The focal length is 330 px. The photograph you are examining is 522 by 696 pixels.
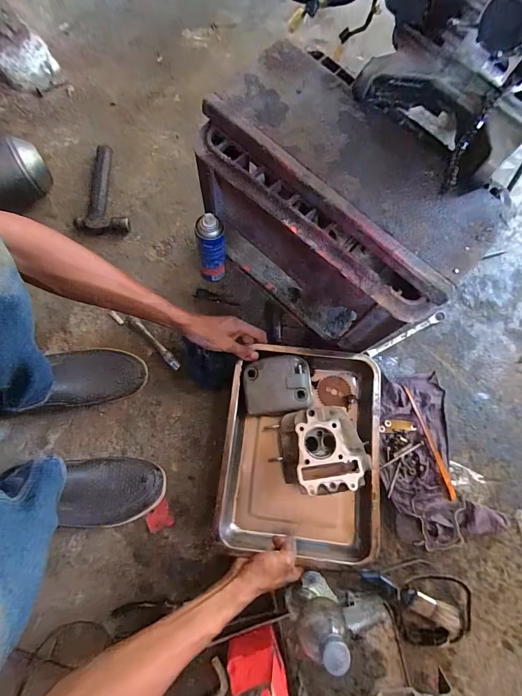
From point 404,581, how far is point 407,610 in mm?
49

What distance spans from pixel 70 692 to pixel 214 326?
1.546 ft

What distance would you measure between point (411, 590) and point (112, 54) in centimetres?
134.7

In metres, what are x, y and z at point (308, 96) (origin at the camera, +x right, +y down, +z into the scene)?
(0.067, -0.352, 0.465)

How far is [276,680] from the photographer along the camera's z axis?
481 mm

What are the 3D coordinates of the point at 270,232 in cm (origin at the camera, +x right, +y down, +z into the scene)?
(1.4, -17.6, 50.5)

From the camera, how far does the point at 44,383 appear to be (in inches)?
19.20

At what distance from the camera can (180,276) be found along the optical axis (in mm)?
704

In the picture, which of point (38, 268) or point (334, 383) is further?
point (334, 383)

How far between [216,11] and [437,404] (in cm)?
109.9

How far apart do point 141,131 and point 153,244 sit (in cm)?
30.0

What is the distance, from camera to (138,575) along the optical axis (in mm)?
587

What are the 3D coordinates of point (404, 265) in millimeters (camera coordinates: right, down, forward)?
(181, -104, 419)

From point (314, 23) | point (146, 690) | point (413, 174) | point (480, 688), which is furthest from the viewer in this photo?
point (314, 23)

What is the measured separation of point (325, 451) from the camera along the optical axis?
0.523 metres

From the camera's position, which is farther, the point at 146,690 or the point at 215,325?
the point at 215,325

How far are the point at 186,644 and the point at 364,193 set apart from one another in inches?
23.95

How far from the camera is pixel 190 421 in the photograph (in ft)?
2.134

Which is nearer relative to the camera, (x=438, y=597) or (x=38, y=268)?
(x=38, y=268)

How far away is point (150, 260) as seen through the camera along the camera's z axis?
0.711 metres

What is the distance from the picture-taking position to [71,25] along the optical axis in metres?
0.780

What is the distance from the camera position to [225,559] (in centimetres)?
59.9

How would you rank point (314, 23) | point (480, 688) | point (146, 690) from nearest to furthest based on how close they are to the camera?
point (146, 690), point (480, 688), point (314, 23)
